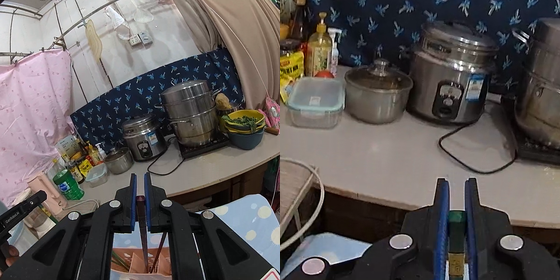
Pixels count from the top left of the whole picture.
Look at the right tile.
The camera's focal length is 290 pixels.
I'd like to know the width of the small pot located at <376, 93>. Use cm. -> 17.2cm
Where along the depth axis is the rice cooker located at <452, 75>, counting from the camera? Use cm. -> 73.8cm
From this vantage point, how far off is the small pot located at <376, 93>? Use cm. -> 69.6cm
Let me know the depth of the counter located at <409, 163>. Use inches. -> 24.7in
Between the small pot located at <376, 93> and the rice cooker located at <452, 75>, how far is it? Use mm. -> 198mm
